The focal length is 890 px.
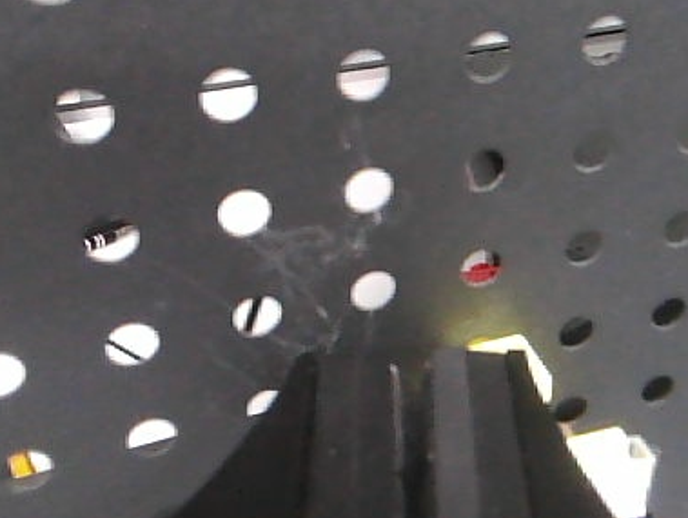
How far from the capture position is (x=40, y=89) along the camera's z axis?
0.10 m

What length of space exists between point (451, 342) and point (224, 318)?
1.36 inches

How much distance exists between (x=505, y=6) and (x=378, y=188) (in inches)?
1.13

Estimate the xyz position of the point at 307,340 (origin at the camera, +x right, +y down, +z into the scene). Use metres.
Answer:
(-0.005, 0.012, 0.129)

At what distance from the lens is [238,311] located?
12.3cm

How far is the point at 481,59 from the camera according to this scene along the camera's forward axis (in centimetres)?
11.2

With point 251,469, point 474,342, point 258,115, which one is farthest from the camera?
point 474,342

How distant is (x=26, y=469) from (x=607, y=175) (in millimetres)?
90

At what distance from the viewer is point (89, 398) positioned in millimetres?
125

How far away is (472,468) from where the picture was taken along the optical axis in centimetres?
9.1

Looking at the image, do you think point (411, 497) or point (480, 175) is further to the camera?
point (480, 175)

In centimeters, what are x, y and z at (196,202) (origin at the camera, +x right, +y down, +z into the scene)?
(-1.8, -0.7, 11.3)

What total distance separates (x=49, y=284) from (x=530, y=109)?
0.07m

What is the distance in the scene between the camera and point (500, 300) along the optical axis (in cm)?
13.3

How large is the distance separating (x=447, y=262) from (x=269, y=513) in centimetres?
5.4

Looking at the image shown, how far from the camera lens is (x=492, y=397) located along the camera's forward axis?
104 millimetres

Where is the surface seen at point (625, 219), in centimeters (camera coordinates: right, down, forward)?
(4.2, -0.6, 13.1)

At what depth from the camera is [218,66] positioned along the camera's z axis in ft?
0.34

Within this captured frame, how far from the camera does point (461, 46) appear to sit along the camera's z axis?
0.11 meters

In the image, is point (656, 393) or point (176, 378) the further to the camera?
point (656, 393)

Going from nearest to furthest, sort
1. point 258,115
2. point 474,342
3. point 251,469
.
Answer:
point 251,469
point 258,115
point 474,342

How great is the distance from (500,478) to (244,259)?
47 mm

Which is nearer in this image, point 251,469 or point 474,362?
point 251,469
